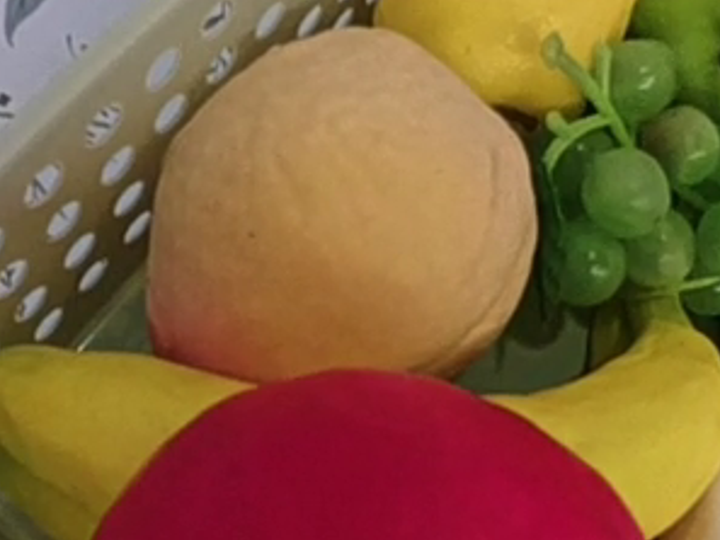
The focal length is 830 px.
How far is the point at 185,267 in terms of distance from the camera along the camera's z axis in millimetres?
146

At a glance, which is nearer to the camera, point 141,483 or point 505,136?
point 141,483

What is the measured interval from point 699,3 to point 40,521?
0.197 metres

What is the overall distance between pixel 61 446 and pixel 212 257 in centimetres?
4.2

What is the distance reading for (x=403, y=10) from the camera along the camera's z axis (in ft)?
0.575

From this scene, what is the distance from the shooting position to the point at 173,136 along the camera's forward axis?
6.40 inches

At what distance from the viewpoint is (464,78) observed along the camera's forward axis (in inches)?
6.65

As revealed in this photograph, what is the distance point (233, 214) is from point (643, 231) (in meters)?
0.085

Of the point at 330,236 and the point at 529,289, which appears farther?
the point at 529,289

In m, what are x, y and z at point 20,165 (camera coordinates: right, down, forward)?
(-0.054, -0.017, 0.124)

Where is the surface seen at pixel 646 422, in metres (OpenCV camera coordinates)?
(0.052, 0.027, 0.142)

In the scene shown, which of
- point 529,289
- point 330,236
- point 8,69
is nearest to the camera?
point 330,236

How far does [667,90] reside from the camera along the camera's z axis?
0.176 m

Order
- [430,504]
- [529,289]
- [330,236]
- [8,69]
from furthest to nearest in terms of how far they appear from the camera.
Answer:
[8,69], [529,289], [330,236], [430,504]

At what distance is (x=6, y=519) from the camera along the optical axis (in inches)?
6.84

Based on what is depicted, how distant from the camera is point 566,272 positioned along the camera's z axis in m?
0.171

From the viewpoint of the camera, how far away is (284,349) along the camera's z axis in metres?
0.139

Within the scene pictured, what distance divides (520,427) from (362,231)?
57mm

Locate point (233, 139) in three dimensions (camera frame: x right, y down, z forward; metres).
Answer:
(-0.022, -0.023, 0.141)

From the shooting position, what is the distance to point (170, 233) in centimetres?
14.8

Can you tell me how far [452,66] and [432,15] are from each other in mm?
12

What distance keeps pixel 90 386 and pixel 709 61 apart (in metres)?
0.169
